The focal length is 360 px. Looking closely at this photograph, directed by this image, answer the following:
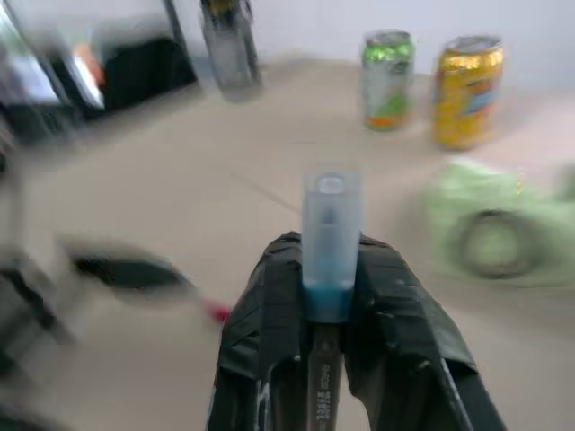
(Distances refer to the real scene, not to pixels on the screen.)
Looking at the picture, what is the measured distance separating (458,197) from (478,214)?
30mm

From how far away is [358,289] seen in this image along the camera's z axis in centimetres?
6.9

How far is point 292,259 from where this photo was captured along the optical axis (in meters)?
0.076

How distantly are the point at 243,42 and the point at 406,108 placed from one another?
1.048 feet

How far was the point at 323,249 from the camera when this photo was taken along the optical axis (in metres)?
0.066

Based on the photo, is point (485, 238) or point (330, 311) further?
point (485, 238)

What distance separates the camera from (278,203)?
1.294 feet

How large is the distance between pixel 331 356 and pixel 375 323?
0.70 inches

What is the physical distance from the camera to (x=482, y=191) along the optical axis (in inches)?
11.15

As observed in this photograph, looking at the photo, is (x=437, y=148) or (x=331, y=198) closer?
(x=331, y=198)

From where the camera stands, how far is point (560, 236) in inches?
9.30

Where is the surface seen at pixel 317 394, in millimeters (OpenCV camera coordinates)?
(7, 39, 77)

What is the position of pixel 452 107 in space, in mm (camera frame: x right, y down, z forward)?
(177, -114, 371)

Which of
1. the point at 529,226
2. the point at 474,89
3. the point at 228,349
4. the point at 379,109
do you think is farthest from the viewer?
the point at 379,109

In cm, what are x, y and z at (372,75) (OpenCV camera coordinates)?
(10.6, -16.7, 42.3)

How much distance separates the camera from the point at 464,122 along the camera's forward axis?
376mm

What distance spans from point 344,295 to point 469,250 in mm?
242

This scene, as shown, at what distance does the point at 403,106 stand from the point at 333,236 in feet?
1.349

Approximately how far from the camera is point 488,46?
1.096 feet

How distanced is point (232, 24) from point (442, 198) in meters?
0.467

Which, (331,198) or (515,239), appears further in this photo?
(515,239)

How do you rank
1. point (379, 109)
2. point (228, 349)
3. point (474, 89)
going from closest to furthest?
point (228, 349) < point (474, 89) < point (379, 109)

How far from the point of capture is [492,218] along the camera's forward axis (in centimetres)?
26.4
